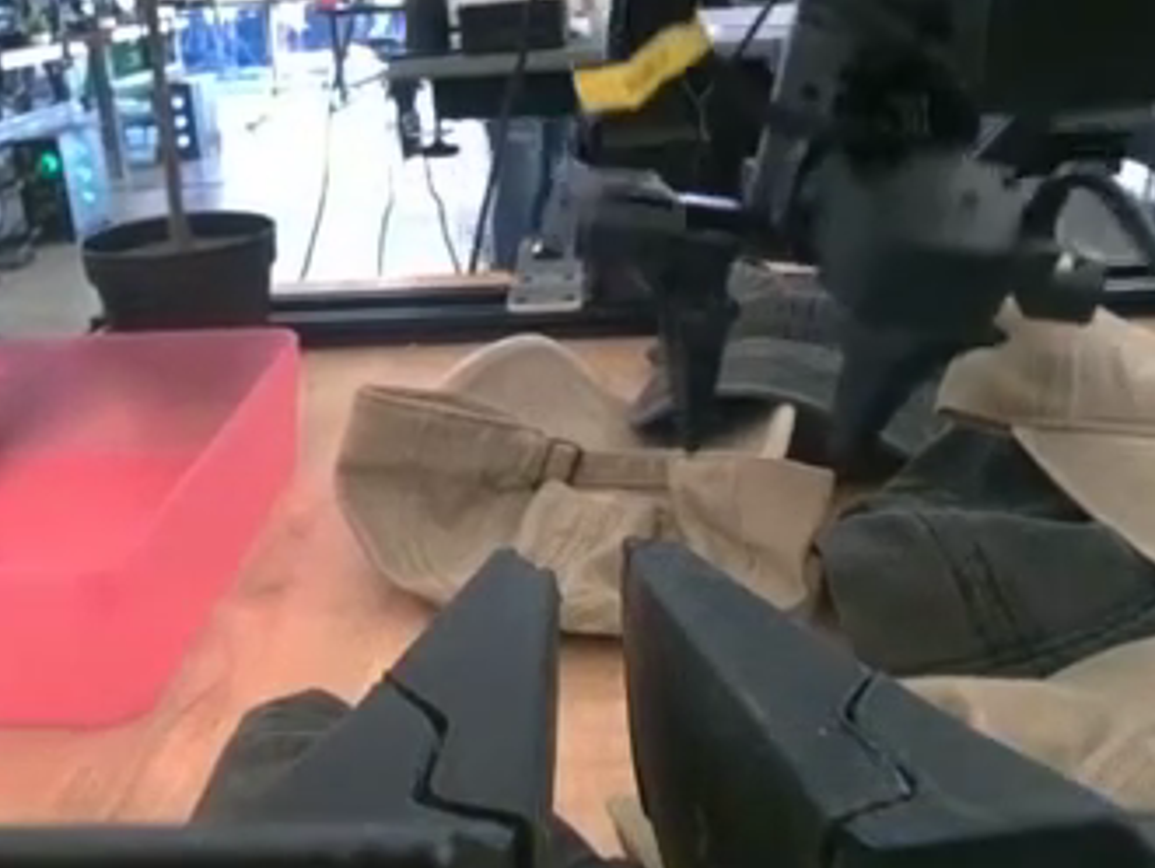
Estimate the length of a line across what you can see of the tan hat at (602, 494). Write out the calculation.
Physical size ≈ 18.2 cm
Endpoints: (343, 437), (811, 540)
Size in pixels = √((811 - 343)² + (540 - 437)²) = 479 px
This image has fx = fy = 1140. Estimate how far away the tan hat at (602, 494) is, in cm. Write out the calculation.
Distance from the camera = focal length × physical size / size in pixels = 1140 × 18.2 / 479 = 43.3 cm
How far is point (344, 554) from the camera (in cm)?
50.6
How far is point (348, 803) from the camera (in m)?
0.06
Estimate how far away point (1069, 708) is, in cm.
27.3
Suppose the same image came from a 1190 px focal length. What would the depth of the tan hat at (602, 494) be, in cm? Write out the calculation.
Distance from the camera = focal length × physical size / size in pixels = 1190 × 18.2 / 479 = 45.2 cm
